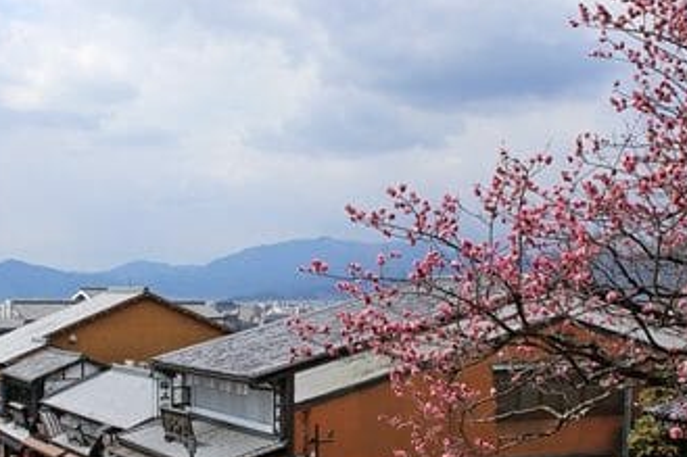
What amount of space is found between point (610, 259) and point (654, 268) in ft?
1.06

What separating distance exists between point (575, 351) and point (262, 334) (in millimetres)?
29996

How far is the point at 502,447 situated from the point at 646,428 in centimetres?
2353

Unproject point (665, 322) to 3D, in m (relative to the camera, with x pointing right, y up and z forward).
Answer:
(2.21, -0.65, 7.48)

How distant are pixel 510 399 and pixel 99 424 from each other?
16.1m

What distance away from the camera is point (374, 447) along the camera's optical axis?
3035cm

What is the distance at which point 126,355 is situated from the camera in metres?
55.0

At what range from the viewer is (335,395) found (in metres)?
29.8

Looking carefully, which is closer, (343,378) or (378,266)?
(378,266)

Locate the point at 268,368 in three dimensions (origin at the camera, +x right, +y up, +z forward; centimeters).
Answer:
(-215, -400, 2995)

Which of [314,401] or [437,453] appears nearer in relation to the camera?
[437,453]

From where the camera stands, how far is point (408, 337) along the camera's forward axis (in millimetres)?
8802

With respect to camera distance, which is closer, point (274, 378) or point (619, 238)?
point (619, 238)

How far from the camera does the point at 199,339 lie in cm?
5690

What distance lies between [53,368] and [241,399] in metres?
18.5

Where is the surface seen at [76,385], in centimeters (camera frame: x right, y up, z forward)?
(-1188, -697, 4603)

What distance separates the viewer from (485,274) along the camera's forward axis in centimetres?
840

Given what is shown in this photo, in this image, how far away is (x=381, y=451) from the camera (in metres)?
30.3

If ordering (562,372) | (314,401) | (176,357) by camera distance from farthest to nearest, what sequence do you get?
(176,357) > (314,401) > (562,372)

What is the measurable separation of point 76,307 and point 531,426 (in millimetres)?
37378

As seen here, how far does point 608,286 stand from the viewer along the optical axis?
788cm

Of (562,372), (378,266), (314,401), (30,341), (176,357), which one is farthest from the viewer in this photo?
(30,341)

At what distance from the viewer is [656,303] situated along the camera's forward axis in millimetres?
7660
